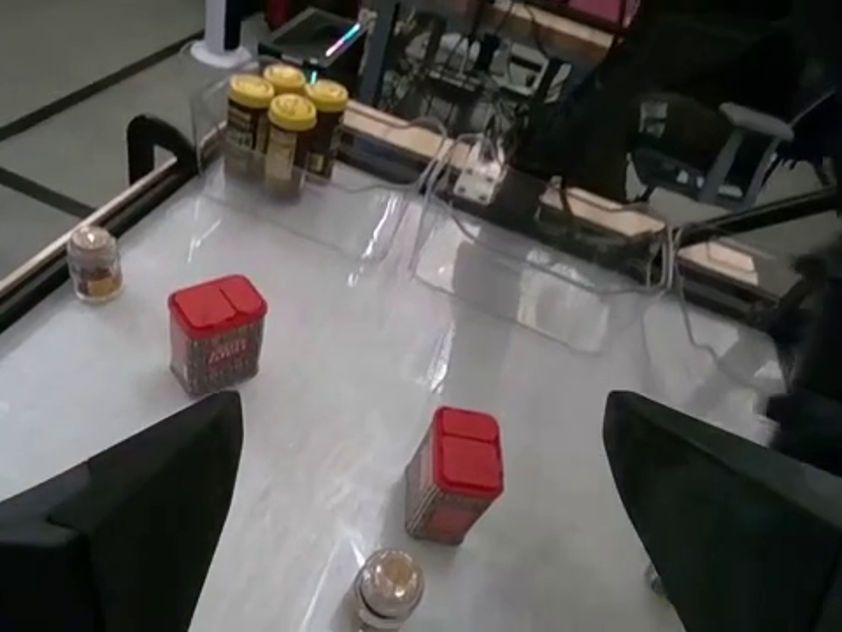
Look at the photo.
Is the small jar near <90, 248> inside 0.7 metres of the manipulator's finger tips?
yep
